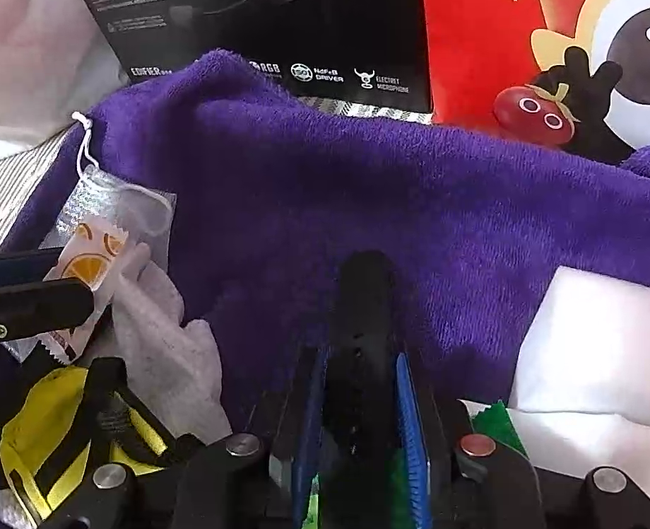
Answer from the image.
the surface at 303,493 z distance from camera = 7.5 cm.
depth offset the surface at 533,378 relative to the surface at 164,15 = -10.7 cm.
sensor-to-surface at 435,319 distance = 14.1 cm.
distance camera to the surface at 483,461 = 7.2 cm.
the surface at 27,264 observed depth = 14.4 cm.
